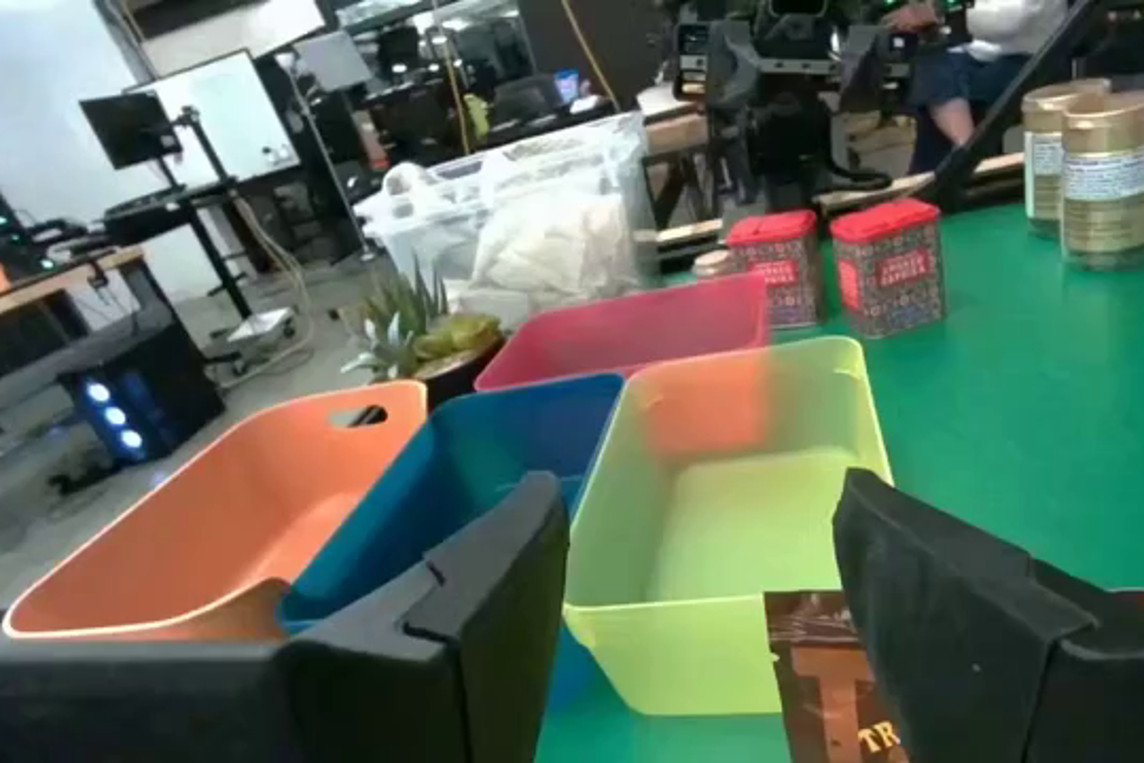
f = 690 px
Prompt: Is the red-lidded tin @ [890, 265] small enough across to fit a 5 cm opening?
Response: no

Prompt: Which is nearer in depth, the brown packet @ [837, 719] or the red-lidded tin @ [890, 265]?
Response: The brown packet is nearer the lens.

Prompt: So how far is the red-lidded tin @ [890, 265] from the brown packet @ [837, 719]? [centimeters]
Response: ~41.9 cm

